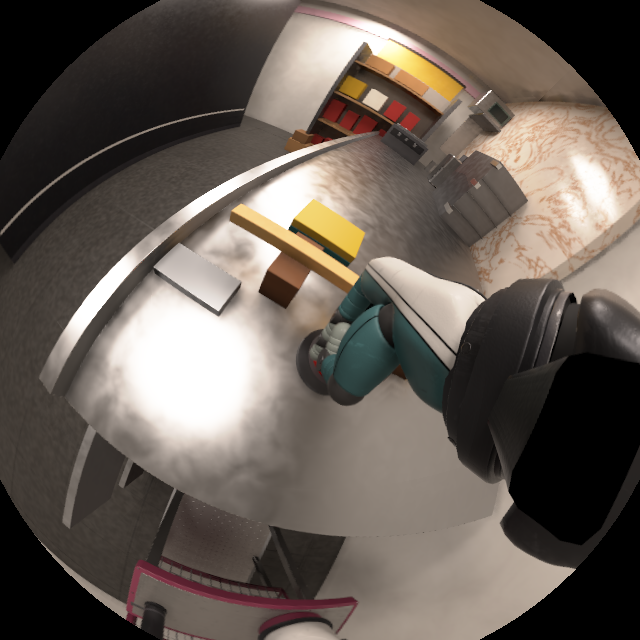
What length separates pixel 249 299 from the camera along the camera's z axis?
14.19 inches

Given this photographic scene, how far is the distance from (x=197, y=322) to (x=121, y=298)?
14.4 cm

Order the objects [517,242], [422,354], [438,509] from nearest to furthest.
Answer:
1. [422,354]
2. [438,509]
3. [517,242]

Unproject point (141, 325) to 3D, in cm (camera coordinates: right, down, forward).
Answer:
(-27.7, 0.9, 25.4)

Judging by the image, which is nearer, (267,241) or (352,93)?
(267,241)

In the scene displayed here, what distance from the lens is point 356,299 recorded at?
0.472 ft

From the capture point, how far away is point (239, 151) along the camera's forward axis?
2095 millimetres

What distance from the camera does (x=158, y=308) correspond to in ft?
0.911

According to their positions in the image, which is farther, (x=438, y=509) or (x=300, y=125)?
(x=300, y=125)

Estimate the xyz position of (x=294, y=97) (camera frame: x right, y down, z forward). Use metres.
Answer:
(-0.472, -4.118, 2.434)

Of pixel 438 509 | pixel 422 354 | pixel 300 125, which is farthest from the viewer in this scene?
pixel 300 125

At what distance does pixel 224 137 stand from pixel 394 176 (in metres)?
2.748

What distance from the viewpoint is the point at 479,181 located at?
2.990 ft

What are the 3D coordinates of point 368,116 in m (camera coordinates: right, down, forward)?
(0.711, -2.985, 2.097)

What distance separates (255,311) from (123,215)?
1.899m

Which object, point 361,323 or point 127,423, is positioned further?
point 127,423

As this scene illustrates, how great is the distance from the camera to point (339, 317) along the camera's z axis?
0.507ft

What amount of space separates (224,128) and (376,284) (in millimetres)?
4001

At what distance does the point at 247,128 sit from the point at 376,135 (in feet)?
7.395

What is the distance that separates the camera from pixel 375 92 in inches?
66.32

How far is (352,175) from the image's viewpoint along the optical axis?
82.0 centimetres

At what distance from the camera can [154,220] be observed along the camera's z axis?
1.235 m

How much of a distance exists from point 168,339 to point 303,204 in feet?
1.599
